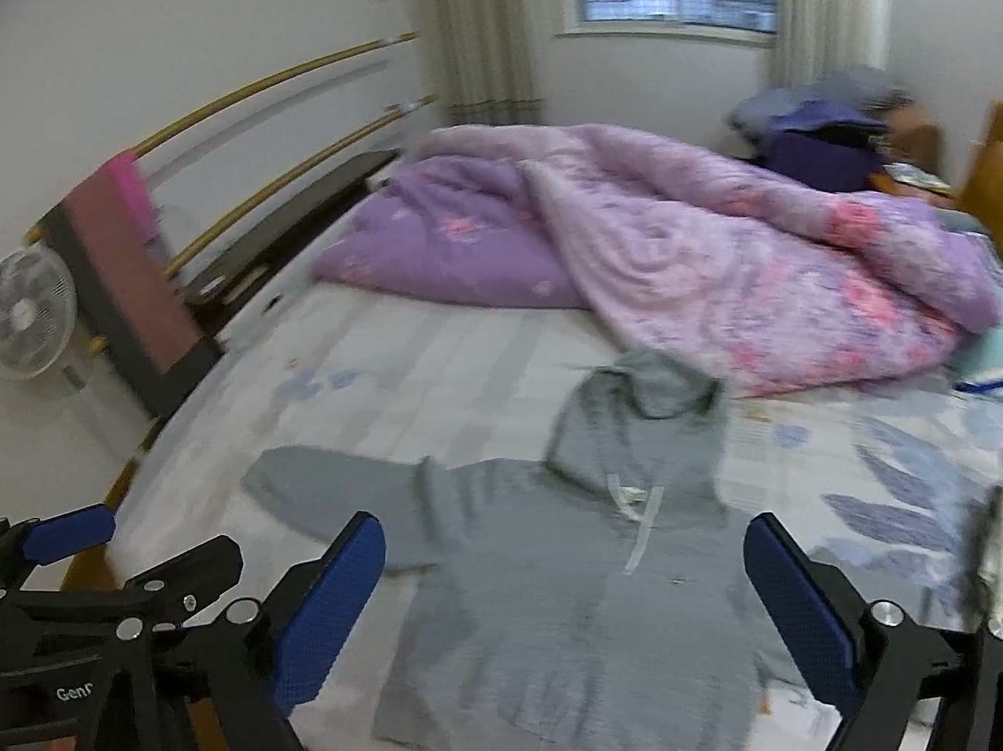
The vertical direction in the picture that takes the hood to the grey zip hoodie is down.
toward the hood, the camera-relative depth direction for the grey zip hoodie: farther
